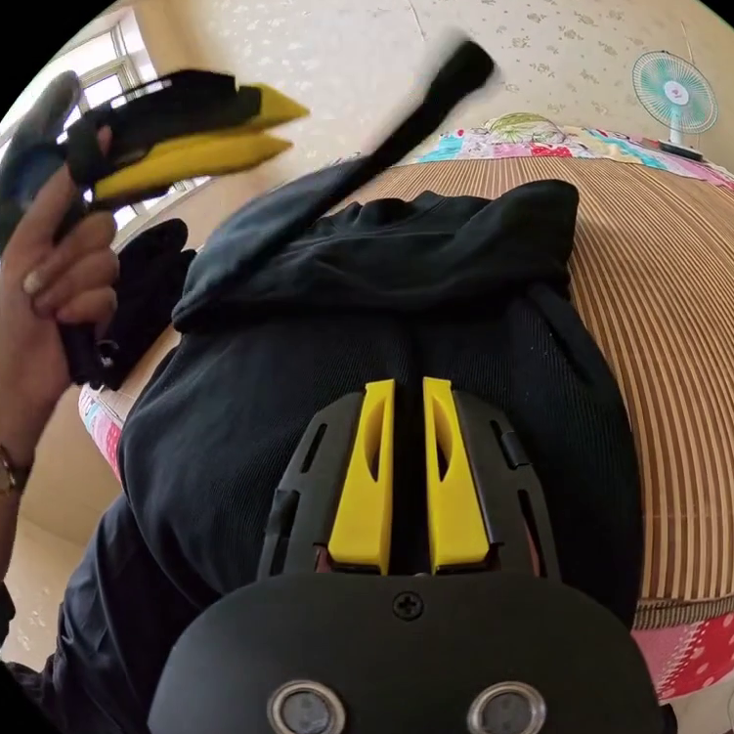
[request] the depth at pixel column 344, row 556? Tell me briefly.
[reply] Somewhere near 5.7 cm.
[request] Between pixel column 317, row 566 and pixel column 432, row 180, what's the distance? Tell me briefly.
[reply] Estimated: 68.2 cm.
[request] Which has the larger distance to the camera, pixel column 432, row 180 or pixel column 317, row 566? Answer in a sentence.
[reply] My answer is pixel column 432, row 180.
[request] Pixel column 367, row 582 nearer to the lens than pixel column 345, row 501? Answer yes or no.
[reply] Yes
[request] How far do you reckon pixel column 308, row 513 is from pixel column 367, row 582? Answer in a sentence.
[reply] My estimate is 2.8 cm.
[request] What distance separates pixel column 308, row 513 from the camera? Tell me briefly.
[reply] 6.8 cm from the camera.
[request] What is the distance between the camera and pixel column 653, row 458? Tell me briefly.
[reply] About 8.6 cm.
